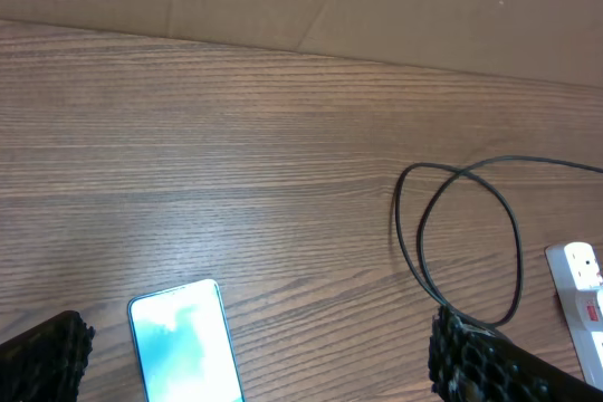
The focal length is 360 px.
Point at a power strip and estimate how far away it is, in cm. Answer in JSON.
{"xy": [571, 257], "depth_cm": 45.7}
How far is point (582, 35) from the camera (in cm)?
46.5
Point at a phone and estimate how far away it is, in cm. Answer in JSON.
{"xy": [179, 325], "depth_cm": 30.0}
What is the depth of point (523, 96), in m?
0.546
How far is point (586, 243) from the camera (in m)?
0.470
